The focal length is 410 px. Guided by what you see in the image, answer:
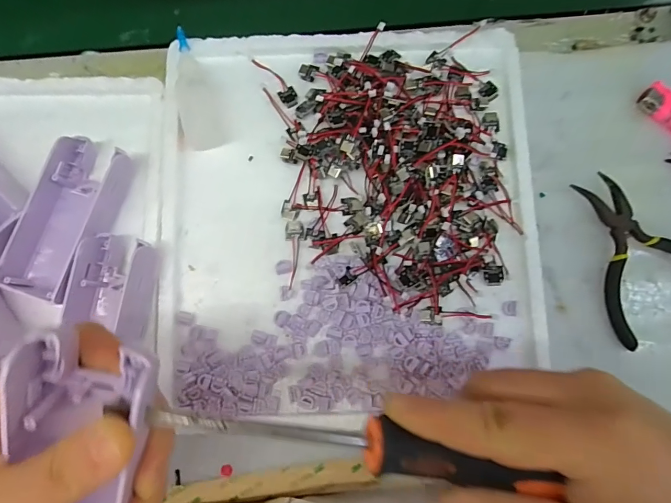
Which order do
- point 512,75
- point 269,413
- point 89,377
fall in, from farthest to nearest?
point 512,75
point 269,413
point 89,377

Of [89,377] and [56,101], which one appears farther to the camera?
[56,101]

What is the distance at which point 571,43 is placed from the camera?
33.1cm

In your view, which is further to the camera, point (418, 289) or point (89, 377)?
point (418, 289)

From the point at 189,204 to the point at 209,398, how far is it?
0.133 metres

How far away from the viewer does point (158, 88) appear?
0.956 feet

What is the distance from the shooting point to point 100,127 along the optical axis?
292 millimetres

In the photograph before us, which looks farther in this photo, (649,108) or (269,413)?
(649,108)

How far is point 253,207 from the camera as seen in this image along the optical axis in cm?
28.8

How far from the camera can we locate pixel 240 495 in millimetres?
272

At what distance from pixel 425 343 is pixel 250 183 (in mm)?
163

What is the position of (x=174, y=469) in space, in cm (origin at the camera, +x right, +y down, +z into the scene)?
(-10.8, 14.7, 27.2)

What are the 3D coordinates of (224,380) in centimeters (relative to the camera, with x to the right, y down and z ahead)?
(-7.3, 8.4, 26.5)

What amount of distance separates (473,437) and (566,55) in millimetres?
308

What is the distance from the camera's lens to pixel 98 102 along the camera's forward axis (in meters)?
0.291

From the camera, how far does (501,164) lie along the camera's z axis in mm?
294

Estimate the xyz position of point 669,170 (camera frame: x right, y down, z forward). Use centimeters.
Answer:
(24.4, -5.9, 30.6)

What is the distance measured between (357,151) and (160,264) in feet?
0.505

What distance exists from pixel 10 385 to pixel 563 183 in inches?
13.49

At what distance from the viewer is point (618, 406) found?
0.143 metres

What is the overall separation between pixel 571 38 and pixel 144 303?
379mm

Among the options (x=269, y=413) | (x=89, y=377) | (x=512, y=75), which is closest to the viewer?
(x=89, y=377)

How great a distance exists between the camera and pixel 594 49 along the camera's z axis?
12.64 inches
